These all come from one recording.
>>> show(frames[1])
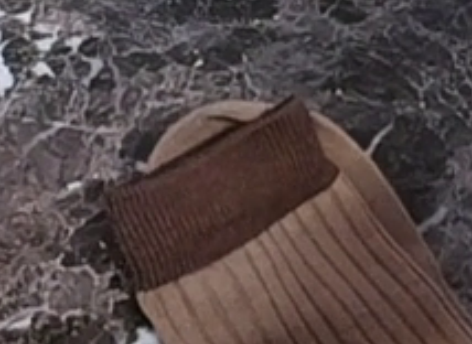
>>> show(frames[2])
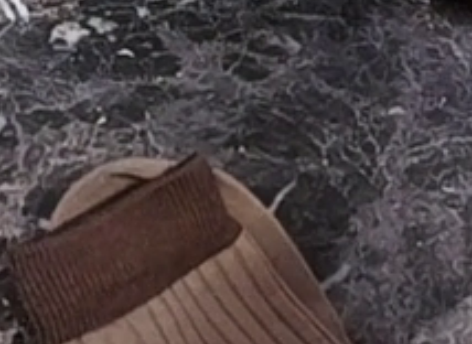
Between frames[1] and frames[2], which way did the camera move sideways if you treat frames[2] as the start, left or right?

Left.

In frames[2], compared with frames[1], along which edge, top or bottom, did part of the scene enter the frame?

Top.

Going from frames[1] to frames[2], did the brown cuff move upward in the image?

No.

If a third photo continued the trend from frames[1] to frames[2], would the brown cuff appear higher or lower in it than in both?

Lower.

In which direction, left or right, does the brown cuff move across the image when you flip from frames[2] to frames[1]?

Right.

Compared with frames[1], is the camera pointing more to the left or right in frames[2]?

Right.

